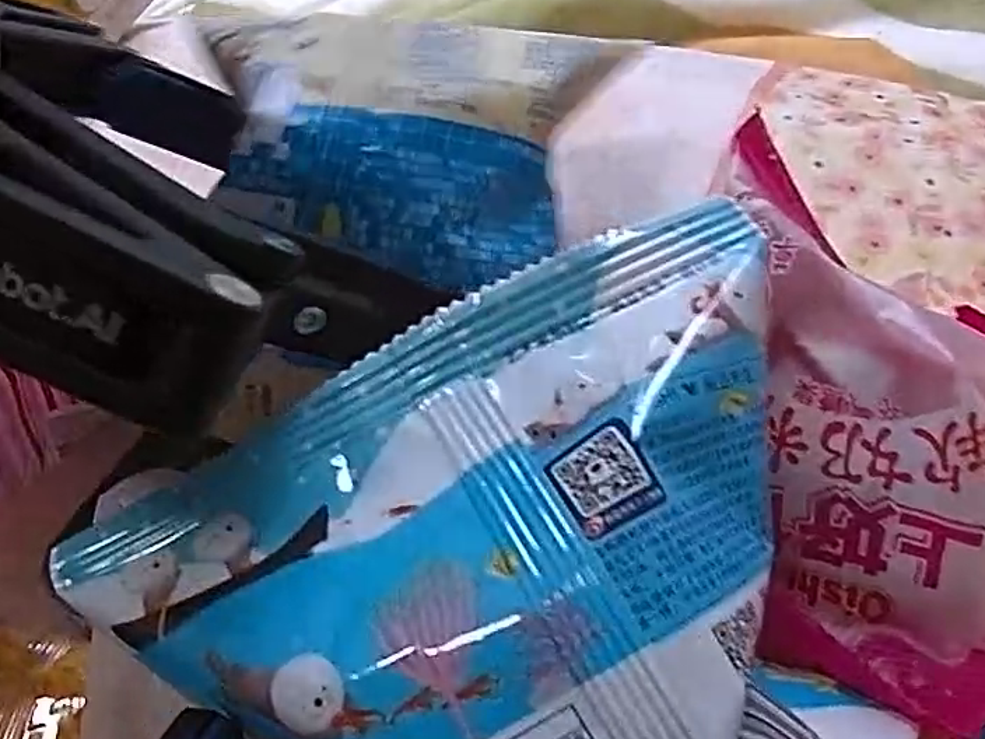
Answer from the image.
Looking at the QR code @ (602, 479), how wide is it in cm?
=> 1.2cm.
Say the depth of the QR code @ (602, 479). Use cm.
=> 11.1cm.
